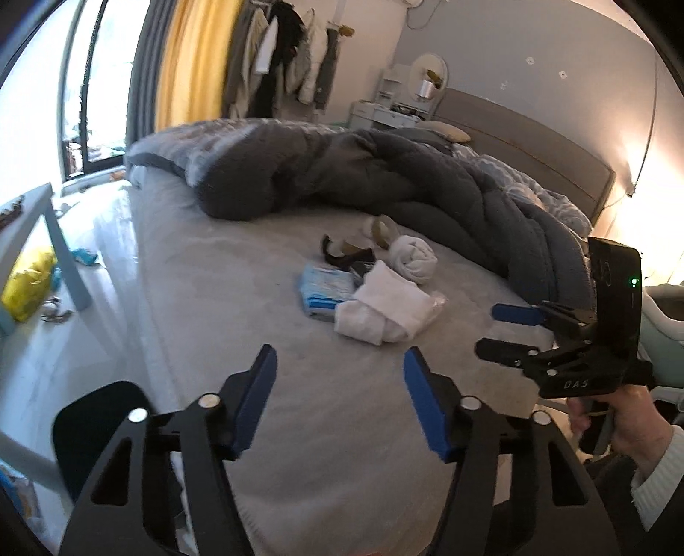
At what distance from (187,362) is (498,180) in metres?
1.50

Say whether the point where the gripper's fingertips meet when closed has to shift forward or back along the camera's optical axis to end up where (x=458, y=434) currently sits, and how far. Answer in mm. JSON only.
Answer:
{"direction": "back", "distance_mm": 65}

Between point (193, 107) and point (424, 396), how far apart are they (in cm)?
197.4

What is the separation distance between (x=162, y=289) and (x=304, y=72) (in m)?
2.01

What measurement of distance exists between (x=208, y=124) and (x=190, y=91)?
3.140ft

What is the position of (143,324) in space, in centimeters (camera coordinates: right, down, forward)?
(-21.0, 4.4, 22.1)

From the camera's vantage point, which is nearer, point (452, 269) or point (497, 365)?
point (497, 365)

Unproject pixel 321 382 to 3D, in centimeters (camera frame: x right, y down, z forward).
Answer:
(-1.5, 7.7, 19.5)

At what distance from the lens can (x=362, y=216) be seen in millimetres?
500

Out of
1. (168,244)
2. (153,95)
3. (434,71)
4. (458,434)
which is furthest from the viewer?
(434,71)

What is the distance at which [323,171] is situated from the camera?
38.2 cm

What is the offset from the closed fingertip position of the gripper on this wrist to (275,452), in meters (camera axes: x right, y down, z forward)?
(-0.044, 0.079, 0.017)

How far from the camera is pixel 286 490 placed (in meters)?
0.13

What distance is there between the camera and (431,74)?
171.5cm

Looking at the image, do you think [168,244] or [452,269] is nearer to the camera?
[168,244]

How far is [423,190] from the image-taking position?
1.640 ft

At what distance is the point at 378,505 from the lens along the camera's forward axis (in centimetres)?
12.9

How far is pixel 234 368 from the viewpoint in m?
0.19

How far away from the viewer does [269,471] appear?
13.8 centimetres

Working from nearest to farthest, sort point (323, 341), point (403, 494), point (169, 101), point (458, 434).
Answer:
point (458, 434) → point (403, 494) → point (323, 341) → point (169, 101)

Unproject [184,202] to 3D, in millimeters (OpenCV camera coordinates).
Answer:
(-271, -142, 384)

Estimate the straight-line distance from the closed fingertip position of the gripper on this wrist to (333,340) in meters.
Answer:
0.10

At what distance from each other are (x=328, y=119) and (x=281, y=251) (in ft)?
7.65

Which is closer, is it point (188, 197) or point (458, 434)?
point (458, 434)

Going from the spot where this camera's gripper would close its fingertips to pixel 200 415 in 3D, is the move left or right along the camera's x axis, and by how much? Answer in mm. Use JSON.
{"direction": "left", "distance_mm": 44}

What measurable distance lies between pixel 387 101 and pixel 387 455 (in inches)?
108.13

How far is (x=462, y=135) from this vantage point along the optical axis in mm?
1478
